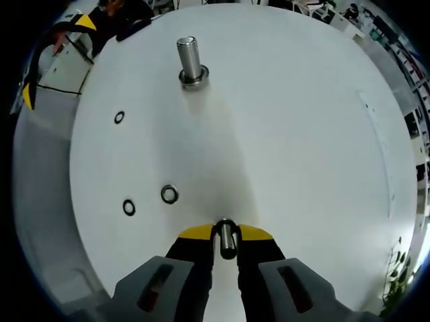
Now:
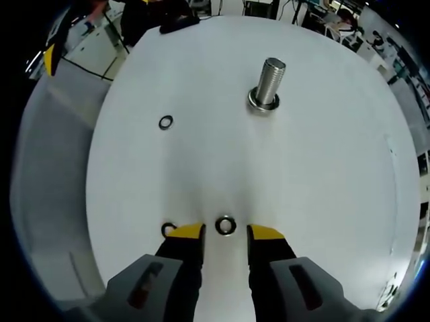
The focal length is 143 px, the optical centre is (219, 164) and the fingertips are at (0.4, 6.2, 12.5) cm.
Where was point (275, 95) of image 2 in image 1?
[202, 67]
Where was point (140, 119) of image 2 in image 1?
[101, 120]
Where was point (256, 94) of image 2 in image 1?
[183, 72]
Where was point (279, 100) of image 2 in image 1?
[207, 71]
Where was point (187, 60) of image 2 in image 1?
[138, 60]
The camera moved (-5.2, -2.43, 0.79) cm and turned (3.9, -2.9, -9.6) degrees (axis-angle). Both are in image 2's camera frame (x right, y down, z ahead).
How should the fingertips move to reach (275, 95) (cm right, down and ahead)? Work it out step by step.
In image 1: (202, 67)
Lens distortion: too large to triangulate
Estimated depth ≈ 13.7 cm
Right of the camera ≈ 6.2 cm
Down from the camera ≈ -7.7 cm
Offset = (right, down, depth) − fingertips = (6.2, -7.7, 13.7) − (0.4, 6.2, 12.5) = (5.8, -13.9, 1.2) cm
Between the fingers? no
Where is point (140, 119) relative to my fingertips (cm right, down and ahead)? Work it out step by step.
In image 1: (101, 120)
Lens distortion: too large to triangulate
Estimated depth ≈ 15.4 cm
Right of the camera ≈ -10.1 cm
Down from the camera ≈ -5.8 cm
Offset = (right, down, depth) − fingertips = (-10.1, -5.8, 15.4) − (0.4, 6.2, 12.5) = (-10.5, -12.0, 2.9) cm
Between the fingers? no
